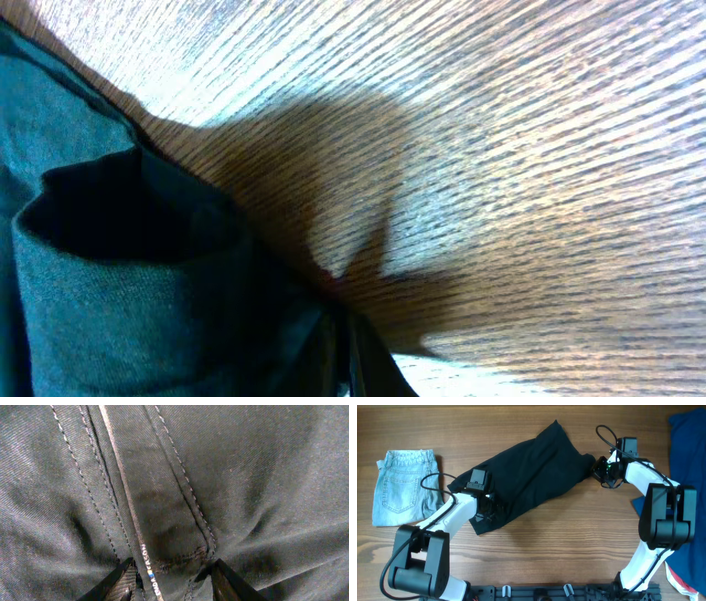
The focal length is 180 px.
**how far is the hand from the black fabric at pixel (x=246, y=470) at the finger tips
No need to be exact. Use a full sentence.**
The gap between the jaw tips and the black fabric at pixel (x=246, y=470) is about 6 centimetres.

